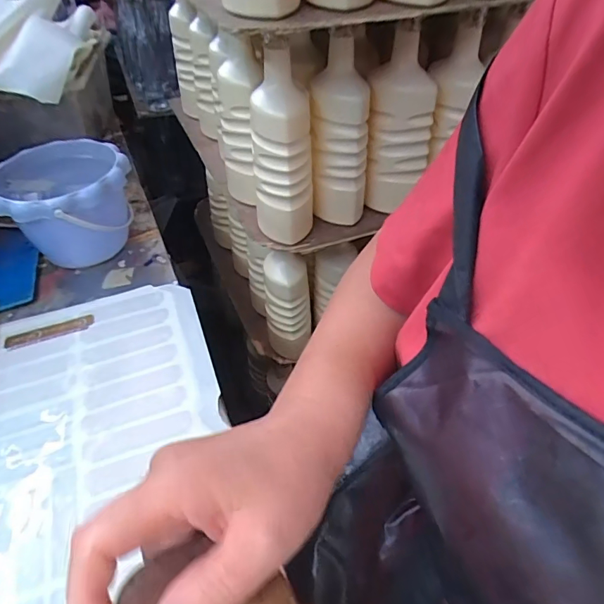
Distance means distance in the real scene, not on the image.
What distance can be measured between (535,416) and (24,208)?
1.722ft

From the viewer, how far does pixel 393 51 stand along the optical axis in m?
0.536

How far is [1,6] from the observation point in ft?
2.528

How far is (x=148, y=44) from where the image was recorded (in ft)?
3.680

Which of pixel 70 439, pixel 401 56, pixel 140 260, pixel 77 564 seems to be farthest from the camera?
pixel 140 260

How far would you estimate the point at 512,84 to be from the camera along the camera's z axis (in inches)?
8.70

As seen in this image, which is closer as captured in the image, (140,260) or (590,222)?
(590,222)

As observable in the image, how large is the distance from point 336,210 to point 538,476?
480 millimetres

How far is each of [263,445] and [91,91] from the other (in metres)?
0.798

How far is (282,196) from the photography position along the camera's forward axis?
56.7 cm

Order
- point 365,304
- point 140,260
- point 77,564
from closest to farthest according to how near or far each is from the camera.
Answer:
1. point 77,564
2. point 365,304
3. point 140,260

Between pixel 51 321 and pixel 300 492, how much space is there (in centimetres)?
43.0

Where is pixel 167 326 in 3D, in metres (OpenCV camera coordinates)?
(-0.151, 0.027, 0.519)

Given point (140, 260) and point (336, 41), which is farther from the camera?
point (140, 260)

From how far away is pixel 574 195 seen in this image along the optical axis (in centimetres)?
19.6

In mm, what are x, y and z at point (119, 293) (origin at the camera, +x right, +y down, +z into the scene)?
(-222, -11, 563)

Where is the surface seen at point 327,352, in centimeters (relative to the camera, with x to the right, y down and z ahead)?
(1.6, 3.1, 28.9)

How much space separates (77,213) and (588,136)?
0.495 m

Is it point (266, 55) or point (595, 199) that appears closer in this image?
point (595, 199)

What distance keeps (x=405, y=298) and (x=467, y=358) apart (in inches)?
3.57

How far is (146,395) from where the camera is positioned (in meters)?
0.450

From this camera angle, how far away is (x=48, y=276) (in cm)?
59.7

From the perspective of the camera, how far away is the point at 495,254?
0.223 meters
